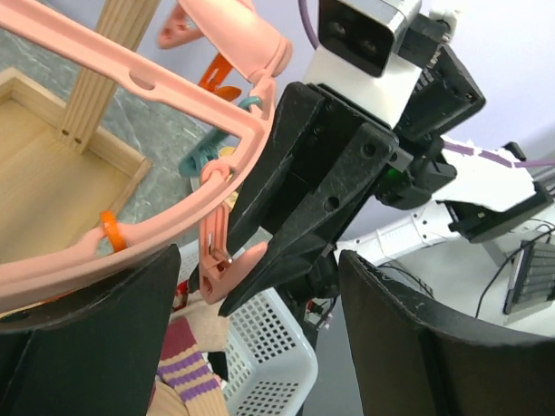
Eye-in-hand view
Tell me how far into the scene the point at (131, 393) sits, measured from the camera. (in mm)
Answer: About 101 mm from the camera.
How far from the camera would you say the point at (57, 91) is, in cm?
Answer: It's 59.3 cm away.
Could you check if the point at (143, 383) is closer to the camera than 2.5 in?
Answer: no
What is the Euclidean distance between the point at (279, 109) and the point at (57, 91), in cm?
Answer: 57.1 cm
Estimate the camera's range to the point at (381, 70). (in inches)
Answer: It's 7.1 in away.
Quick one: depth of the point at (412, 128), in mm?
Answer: Somewhere near 256 mm.
